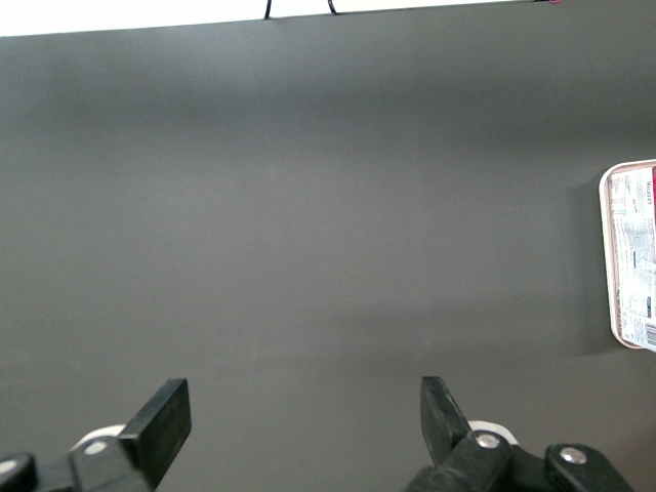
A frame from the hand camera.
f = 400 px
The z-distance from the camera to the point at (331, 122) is 57 cm.
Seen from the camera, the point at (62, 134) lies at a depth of 57 cm.
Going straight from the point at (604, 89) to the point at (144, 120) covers 66 cm.
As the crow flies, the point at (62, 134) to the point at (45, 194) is 9 cm.
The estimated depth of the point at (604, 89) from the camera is 56 cm.
